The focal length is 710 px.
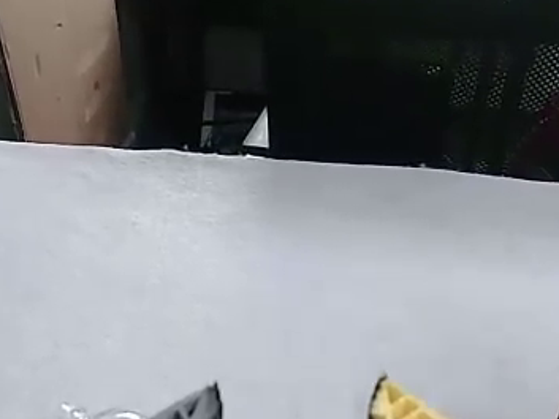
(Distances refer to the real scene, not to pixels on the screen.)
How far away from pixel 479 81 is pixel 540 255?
0.215m

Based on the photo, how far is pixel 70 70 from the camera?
1.107m

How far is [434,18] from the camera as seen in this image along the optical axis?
53.9 cm

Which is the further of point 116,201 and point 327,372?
point 116,201

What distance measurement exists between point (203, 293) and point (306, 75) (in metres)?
0.281

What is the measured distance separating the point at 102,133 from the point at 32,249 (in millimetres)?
897

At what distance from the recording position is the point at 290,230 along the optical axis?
407mm

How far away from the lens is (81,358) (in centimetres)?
31.3

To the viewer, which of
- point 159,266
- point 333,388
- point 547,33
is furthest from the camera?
point 547,33

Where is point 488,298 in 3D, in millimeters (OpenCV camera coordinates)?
(106, 45, 360)

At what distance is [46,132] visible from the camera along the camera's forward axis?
1.040 metres

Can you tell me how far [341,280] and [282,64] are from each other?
0.265m

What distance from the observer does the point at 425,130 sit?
0.604 meters

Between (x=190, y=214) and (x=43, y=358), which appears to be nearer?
(x=43, y=358)

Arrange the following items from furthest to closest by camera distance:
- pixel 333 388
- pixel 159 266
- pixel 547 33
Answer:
1. pixel 547 33
2. pixel 159 266
3. pixel 333 388

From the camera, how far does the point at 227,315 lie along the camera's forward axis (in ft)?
1.118

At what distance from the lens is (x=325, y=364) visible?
31.4cm

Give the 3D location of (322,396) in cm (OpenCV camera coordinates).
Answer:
(1.8, 7.9, 29.8)

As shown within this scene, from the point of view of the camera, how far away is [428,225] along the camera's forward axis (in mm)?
418

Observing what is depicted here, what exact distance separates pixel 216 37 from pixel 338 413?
145.1 cm

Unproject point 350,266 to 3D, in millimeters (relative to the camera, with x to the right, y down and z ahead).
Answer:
(38, 30, 380)

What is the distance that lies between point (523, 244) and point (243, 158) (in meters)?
0.186
